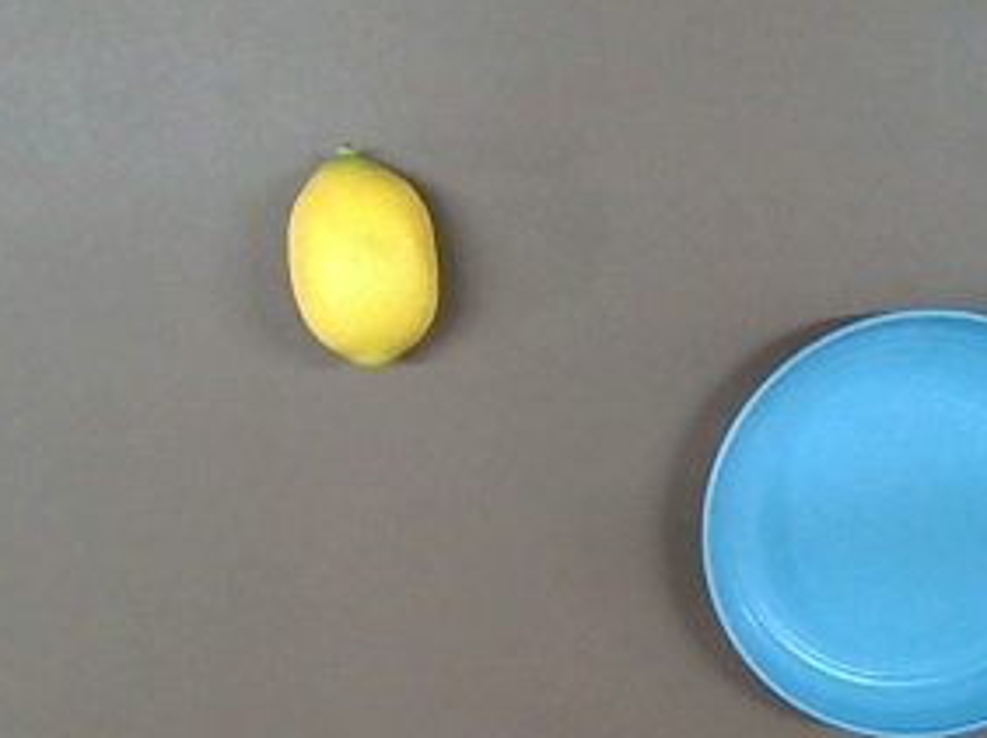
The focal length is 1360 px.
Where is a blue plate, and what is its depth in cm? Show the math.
Pixel: (925, 480)
Opposite edges: (922, 313), (922, 736)
Size in the image = 736 - 313 = 423 px
True size ≈ 19.7 cm
Depth = focal length · true size / size in the image = 1360 · 19.7 / 423 = 63.3 cm
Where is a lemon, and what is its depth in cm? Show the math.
Pixel: (358, 236)
Opposite edges: (362, 152), (362, 362)
Size in the image = 362 - 152 = 210 px
True size ≈ 8.7 cm
Depth = focal length · true size / size in the image = 1360 · 8.7 / 210 = 56.3 cm
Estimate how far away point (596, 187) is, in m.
0.608
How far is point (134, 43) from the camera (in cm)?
59.6
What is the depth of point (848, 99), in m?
0.602
